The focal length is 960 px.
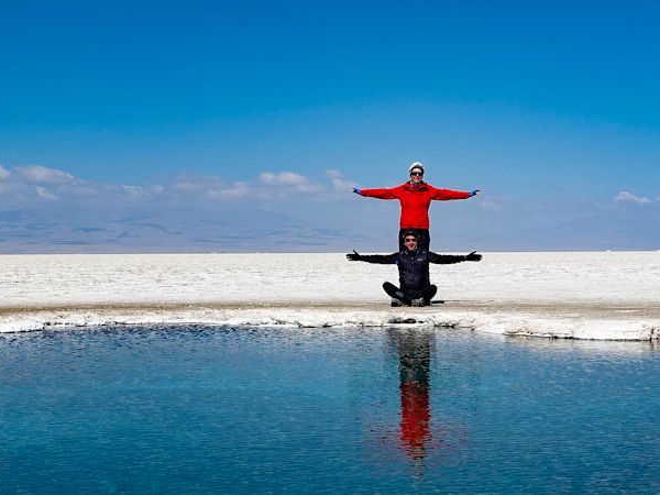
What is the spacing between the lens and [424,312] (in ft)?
55.2

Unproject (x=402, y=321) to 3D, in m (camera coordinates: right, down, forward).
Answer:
(1.20, 1.24, 16.00)

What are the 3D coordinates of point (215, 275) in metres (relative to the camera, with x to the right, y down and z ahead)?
(-4.12, 1.01, 35.09)

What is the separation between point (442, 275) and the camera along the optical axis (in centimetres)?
3305

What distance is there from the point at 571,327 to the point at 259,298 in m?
9.95

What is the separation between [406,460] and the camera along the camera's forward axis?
23.4 feet

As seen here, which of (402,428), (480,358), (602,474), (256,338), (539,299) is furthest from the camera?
(539,299)

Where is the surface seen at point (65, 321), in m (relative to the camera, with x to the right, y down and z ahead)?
(-4.41, 1.24, 16.51)

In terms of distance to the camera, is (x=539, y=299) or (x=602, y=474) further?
(x=539, y=299)

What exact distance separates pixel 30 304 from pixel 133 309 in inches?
135

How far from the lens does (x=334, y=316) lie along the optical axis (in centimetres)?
1643

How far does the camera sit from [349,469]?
273 inches

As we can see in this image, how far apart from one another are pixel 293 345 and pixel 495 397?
15.4ft

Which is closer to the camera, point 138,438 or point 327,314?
point 138,438

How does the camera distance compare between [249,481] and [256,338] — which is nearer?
[249,481]

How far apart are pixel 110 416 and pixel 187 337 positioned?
5.74 metres

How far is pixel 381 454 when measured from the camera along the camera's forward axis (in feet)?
24.0

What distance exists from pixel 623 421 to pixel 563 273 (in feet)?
91.3

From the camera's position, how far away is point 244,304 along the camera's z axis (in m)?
20.4

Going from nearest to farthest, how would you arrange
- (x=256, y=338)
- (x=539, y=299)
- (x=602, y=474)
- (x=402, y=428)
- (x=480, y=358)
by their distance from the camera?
(x=602, y=474)
(x=402, y=428)
(x=480, y=358)
(x=256, y=338)
(x=539, y=299)

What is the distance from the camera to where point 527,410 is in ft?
28.7

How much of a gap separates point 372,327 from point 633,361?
5236 millimetres

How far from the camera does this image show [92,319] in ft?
55.1
